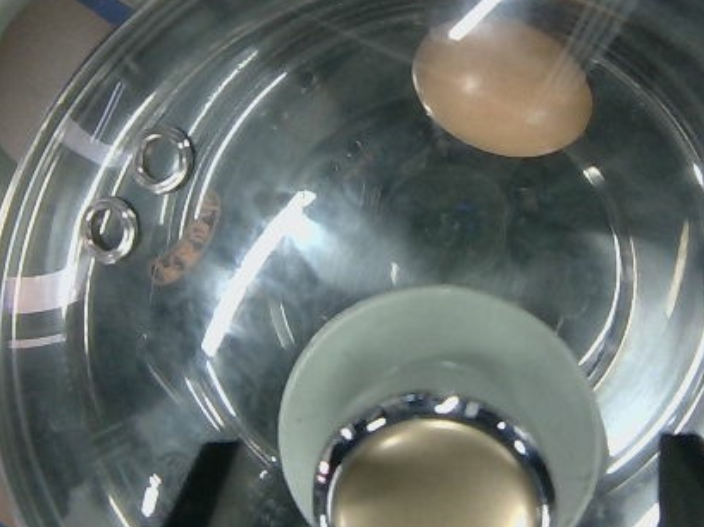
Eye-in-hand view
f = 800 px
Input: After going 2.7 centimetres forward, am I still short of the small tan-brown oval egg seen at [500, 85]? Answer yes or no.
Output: yes
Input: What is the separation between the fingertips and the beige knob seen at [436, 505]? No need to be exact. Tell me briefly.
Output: 2 centimetres in a straight line.
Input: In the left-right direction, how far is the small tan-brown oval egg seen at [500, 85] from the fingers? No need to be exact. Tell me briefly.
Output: 2 centimetres right, approximately.
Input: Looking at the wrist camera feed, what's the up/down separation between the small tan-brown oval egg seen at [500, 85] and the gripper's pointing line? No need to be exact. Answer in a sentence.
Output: The small tan-brown oval egg seen at [500, 85] is 8 centimetres up.
